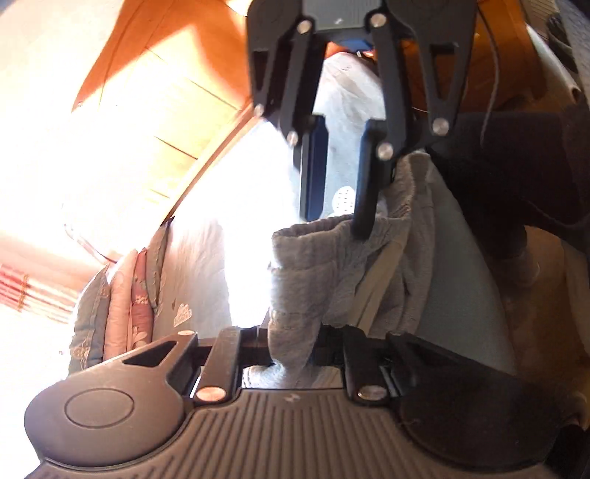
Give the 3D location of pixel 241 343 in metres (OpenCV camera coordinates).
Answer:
(-0.018, 0.034, 0.092)

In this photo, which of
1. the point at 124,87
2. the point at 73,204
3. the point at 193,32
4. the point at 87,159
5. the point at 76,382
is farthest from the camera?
the point at 73,204

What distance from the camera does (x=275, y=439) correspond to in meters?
0.047

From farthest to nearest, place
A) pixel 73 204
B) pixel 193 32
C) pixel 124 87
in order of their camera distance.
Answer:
pixel 73 204, pixel 124 87, pixel 193 32

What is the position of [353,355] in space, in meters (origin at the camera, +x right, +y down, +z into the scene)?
(0.019, 0.034, 0.080)

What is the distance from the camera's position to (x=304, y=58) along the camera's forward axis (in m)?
0.095

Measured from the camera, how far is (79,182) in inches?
39.12

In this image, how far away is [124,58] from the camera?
0.577 meters

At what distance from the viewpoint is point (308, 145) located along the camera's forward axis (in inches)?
4.71

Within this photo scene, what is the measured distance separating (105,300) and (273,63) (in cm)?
110.0

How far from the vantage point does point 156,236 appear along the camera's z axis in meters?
1.112

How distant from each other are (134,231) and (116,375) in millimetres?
1385

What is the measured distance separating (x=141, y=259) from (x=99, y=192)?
15.62 inches

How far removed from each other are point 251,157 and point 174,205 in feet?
1.615

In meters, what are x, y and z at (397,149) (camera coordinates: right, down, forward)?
(0.039, -0.036, 0.091)

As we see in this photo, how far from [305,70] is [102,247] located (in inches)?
67.12

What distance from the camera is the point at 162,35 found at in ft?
1.753

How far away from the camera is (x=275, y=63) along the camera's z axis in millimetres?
103

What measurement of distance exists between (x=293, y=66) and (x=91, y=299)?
111.2 centimetres

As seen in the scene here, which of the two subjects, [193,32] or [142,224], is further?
[142,224]

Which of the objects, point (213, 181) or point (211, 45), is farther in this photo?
point (213, 181)

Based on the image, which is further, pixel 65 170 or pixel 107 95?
pixel 65 170

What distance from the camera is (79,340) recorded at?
0.732 m
